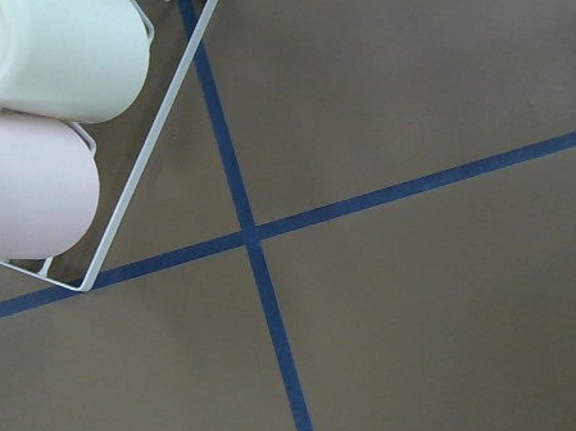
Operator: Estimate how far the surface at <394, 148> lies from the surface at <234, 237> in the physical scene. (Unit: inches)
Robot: My estimate is 5 inches.
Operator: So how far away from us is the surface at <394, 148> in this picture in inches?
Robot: I'd estimate 16 inches.
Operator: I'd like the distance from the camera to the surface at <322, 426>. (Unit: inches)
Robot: Its depth is about 15 inches.
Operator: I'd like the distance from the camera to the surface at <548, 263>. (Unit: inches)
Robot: I'd estimate 15 inches.
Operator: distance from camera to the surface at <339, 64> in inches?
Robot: It's about 16 inches away.
